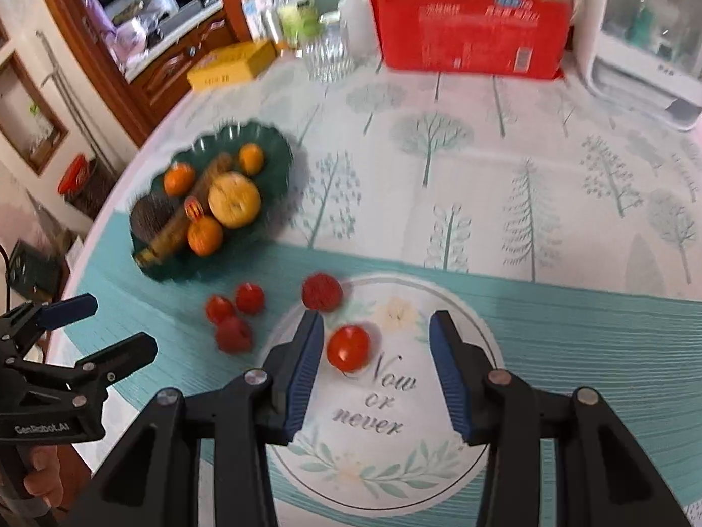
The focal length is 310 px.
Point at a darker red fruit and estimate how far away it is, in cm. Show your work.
Location: (321, 291)
Edges: (302, 288), (343, 296)
Span in the image = √((343 - 302)² + (296 - 288)²) = 42 px
True span ≈ 3.4 cm
Distance from the camera = focal length × true span / span in the image = 310 × 3.4 / 42 = 25.1 cm
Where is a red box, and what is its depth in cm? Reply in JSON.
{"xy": [471, 33], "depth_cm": 33.9}
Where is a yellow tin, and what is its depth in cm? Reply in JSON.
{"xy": [231, 64], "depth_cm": 47.1}
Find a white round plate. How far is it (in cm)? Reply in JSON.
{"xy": [430, 441], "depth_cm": 18.9}
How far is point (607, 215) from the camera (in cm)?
25.7
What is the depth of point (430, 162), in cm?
32.3
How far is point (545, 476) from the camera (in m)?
0.155
